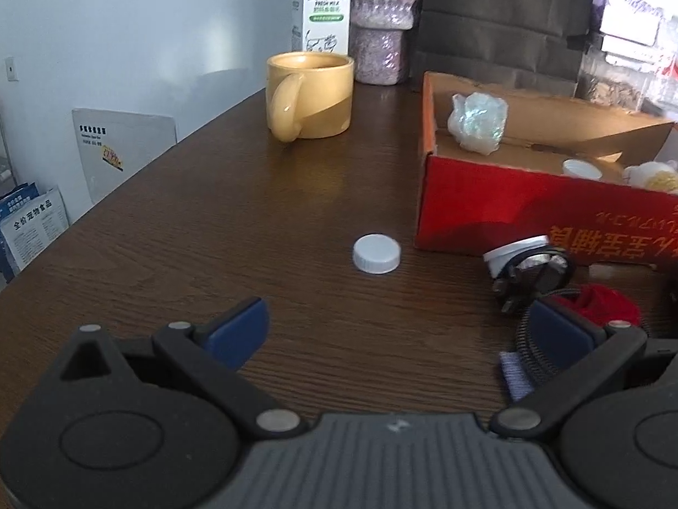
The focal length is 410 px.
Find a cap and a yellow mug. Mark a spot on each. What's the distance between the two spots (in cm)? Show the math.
Cap: pixel (376, 253), depth ≈ 25.8 cm
Yellow mug: pixel (309, 93), depth ≈ 39.3 cm
Difference across the image ≈ 15.8 cm
Depth difference = 39.3 − 25.8 = 13.5 cm
Straight-line distance = √(difference across the image² + depth difference²) = √(15.8² + 13.5²) = 20.8 cm
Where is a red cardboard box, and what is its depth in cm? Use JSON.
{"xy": [480, 202], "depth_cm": 25.3}
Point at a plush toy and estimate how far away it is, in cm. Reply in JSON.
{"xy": [651, 176], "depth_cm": 31.9}
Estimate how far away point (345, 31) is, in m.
0.569
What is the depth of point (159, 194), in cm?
30.6
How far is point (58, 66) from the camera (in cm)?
83.7
